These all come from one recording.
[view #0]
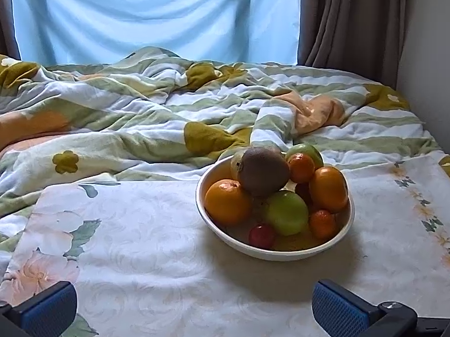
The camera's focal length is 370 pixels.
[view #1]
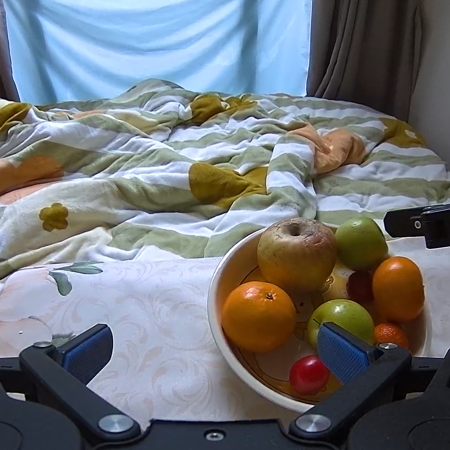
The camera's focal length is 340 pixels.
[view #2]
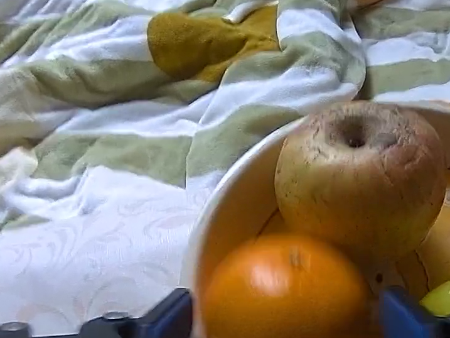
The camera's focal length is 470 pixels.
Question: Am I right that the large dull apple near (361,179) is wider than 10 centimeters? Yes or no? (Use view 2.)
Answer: No

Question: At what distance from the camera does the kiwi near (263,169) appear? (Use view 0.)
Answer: Close to 40.6 centimeters.

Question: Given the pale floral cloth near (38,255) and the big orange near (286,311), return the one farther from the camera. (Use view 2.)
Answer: The pale floral cloth lies farther out.

